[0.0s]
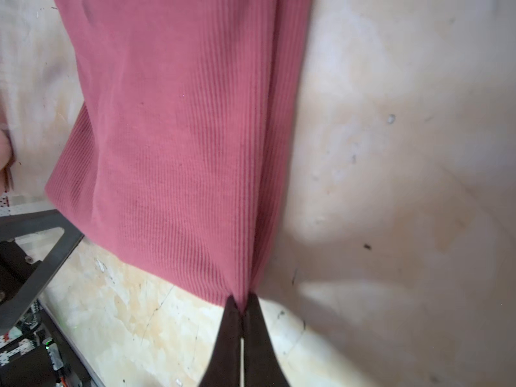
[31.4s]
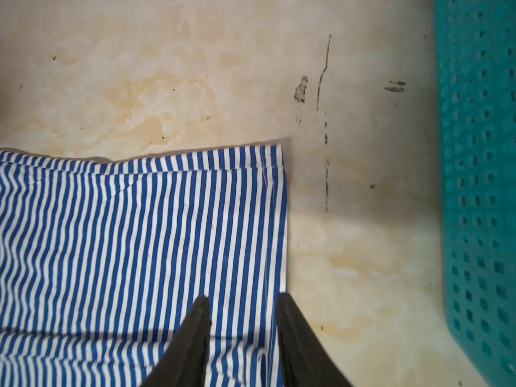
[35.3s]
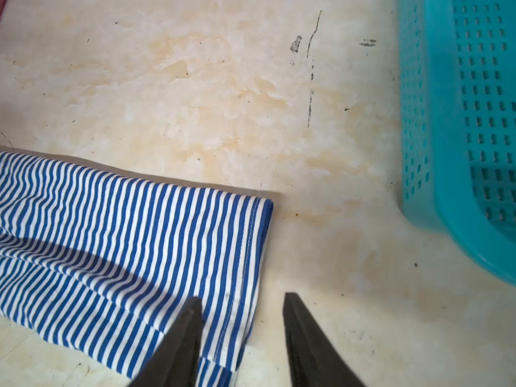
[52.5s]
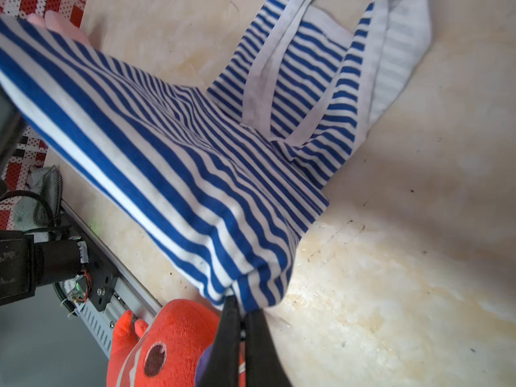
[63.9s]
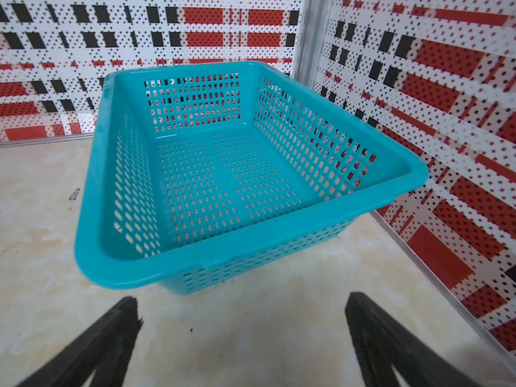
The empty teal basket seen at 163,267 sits 11 centimetres from the camera.
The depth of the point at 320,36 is 43 centimetres.
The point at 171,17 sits 36 centimetres from the camera.
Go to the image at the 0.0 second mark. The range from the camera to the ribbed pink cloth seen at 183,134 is 9 centimetres.
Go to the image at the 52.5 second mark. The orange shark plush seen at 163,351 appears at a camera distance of 19 centimetres.
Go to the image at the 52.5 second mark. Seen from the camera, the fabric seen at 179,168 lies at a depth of 8 centimetres.
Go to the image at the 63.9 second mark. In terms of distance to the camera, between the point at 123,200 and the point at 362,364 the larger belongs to the point at 123,200.
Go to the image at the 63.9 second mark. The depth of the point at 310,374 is 17 centimetres.
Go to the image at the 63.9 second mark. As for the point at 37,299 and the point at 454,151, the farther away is the point at 454,151.
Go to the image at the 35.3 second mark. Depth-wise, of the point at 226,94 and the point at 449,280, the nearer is the point at 449,280.
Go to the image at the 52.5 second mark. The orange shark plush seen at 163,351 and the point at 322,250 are 17 centimetres apart.
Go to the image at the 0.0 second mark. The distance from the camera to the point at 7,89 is 30 centimetres.
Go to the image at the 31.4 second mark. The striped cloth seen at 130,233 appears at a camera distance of 20 centimetres.
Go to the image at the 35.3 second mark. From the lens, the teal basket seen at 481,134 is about 20 centimetres away.
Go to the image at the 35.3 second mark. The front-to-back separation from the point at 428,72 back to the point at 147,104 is 14 centimetres.
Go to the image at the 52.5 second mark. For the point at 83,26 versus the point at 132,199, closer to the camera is the point at 132,199.
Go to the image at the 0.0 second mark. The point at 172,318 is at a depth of 15 centimetres.
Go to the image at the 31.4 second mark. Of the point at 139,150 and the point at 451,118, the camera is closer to the point at 451,118.
